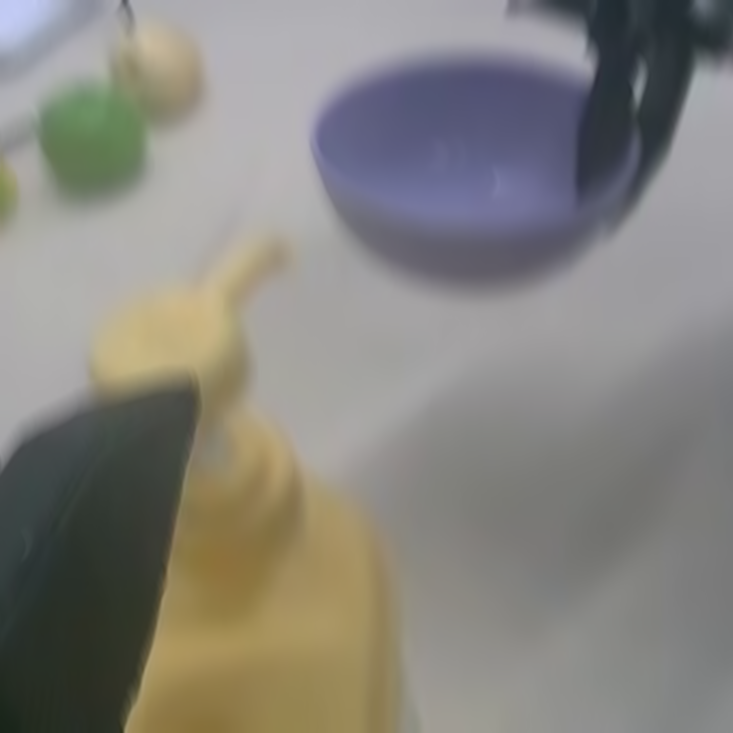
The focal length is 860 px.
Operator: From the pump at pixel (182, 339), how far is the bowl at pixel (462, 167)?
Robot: 9.0 inches
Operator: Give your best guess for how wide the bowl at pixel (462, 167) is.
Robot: 4.6 inches
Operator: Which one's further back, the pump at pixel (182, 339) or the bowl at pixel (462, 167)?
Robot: the bowl
